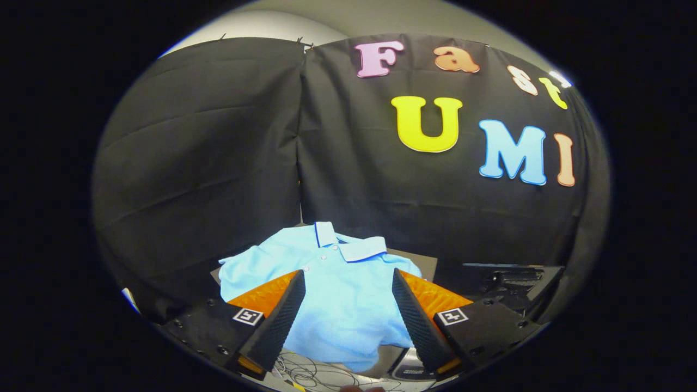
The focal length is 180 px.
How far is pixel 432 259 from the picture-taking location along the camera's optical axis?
0.321 meters

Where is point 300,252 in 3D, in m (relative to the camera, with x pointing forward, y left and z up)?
(0.309, 0.100, -0.118)

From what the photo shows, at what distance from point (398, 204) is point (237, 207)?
817mm

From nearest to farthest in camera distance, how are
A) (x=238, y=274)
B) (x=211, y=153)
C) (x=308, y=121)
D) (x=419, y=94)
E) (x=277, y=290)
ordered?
(x=277, y=290), (x=238, y=274), (x=211, y=153), (x=419, y=94), (x=308, y=121)

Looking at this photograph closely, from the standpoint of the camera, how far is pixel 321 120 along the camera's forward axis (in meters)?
0.831

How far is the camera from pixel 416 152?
0.759 meters

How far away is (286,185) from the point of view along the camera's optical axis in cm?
92.6

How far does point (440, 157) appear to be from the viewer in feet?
2.367

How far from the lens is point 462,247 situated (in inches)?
30.30

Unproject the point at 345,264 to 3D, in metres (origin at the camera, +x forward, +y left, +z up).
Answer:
(0.281, 0.014, -0.129)

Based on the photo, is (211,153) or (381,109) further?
(381,109)

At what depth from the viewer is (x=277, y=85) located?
27.16 inches

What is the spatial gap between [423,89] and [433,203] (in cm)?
65.6

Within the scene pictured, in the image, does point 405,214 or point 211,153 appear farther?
point 405,214

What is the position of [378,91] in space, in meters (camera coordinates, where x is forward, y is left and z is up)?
(0.709, -0.126, 0.613)

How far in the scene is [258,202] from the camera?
81.8 centimetres

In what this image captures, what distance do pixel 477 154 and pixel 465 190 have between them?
20.6 cm

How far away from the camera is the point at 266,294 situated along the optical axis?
8.9 centimetres

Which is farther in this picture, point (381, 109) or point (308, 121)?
point (308, 121)

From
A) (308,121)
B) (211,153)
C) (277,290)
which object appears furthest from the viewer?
(308,121)

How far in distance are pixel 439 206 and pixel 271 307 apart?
0.852 metres

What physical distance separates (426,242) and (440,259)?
157mm

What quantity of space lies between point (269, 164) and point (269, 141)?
0.443 ft
